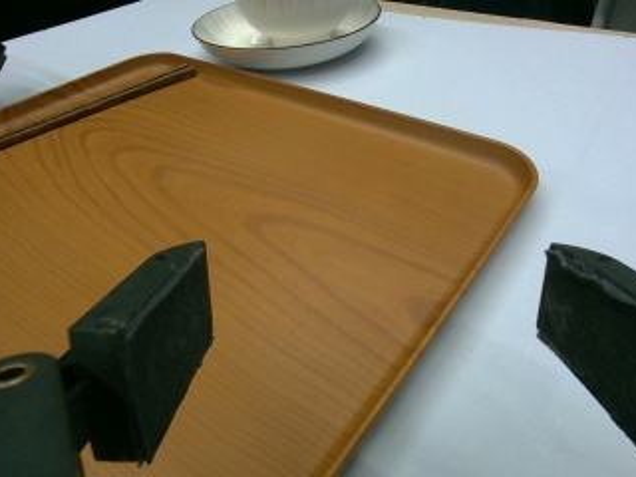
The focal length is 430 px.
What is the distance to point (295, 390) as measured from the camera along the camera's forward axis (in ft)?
0.527

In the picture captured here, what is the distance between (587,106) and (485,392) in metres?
0.243

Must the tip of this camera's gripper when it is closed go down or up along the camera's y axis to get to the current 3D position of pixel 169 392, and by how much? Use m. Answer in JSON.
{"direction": "down", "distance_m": 0.021}

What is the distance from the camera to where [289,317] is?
18.6 centimetres

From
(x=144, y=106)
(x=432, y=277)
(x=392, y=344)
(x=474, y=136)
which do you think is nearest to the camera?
(x=392, y=344)

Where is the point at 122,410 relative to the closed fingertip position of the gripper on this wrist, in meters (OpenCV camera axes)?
(-0.043, 0.020, -0.045)

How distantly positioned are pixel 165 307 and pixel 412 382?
0.372 ft

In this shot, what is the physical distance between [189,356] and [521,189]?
201mm

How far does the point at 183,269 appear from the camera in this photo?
0.082 m

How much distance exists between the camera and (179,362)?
0.080 meters

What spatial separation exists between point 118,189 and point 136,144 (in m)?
0.055

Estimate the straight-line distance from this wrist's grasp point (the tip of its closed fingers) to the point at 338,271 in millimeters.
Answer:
91

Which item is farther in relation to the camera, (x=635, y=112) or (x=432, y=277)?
(x=635, y=112)

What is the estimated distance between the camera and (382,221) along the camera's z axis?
22.4 centimetres

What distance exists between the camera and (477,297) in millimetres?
185

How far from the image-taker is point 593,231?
20.7 cm

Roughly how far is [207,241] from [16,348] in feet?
0.304

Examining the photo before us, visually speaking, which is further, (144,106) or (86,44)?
(86,44)

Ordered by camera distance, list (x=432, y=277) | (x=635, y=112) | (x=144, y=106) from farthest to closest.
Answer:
1. (x=144, y=106)
2. (x=635, y=112)
3. (x=432, y=277)

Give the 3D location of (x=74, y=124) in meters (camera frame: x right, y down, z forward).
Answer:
(-0.189, -0.089, 0.344)

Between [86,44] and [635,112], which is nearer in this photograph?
[635,112]

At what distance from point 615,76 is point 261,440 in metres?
0.363

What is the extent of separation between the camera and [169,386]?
0.077m

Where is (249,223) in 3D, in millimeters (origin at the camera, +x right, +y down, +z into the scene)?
(-36, -8, 233)

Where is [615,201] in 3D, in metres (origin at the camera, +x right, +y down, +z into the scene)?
(0.158, -0.020, 0.221)

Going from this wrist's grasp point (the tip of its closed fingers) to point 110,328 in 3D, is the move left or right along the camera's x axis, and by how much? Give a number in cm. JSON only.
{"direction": "left", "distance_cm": 4.4}

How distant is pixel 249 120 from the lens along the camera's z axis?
1.047ft
